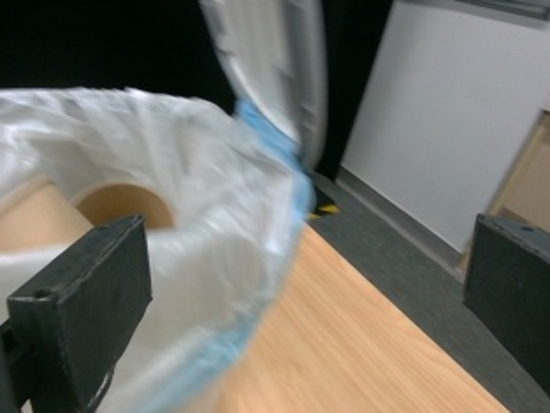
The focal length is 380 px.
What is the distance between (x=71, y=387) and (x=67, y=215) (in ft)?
0.54

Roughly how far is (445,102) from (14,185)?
1.47m

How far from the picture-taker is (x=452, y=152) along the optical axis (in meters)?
1.45

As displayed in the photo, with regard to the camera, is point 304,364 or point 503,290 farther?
point 304,364

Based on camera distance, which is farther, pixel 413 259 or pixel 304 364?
pixel 413 259

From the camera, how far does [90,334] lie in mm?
65

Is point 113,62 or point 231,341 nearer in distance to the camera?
point 231,341

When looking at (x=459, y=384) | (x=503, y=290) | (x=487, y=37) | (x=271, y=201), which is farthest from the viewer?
(x=487, y=37)

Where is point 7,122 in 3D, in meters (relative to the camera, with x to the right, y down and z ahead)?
(-0.187, -0.059, 0.265)

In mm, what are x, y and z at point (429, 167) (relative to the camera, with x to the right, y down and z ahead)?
(624, -156, 1539)

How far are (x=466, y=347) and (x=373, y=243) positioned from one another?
523mm

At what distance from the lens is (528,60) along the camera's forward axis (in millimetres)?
1187

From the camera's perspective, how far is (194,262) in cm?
17.4

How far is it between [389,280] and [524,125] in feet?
2.28

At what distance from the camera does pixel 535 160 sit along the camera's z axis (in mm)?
1248

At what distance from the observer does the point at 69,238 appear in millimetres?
195

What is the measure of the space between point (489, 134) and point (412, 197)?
409 millimetres

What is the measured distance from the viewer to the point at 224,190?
23.4 cm

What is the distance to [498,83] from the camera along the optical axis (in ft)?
4.15

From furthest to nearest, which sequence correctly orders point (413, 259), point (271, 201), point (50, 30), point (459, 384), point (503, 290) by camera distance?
point (413, 259)
point (50, 30)
point (459, 384)
point (271, 201)
point (503, 290)

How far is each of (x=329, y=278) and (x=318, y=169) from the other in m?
1.23

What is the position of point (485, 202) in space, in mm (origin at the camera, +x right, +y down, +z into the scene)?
(777, -13, 1401)

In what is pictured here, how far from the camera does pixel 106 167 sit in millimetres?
307
